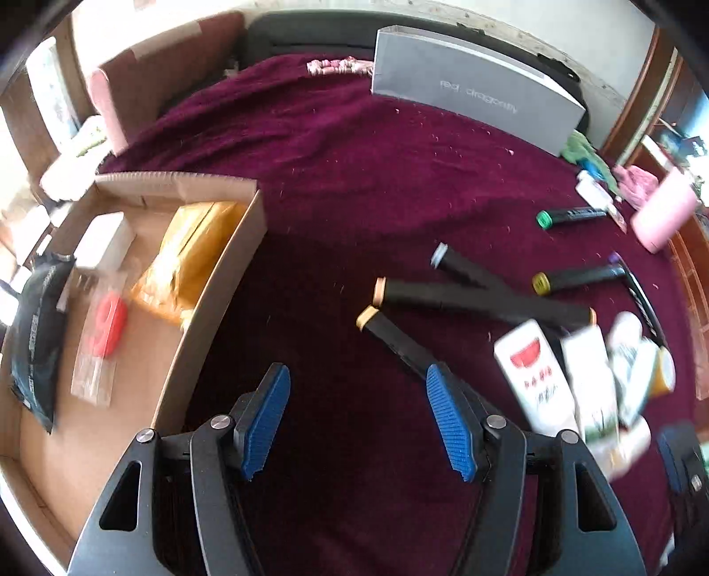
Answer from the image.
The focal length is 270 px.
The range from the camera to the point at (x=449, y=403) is 8.5 cm.
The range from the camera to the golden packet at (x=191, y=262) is 12.3 cm.
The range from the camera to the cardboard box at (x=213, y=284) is 11.5 cm.
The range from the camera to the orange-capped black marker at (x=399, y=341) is 13.2 cm.
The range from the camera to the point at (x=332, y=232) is 17.3 cm.
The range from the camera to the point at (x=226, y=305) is 14.1 cm.
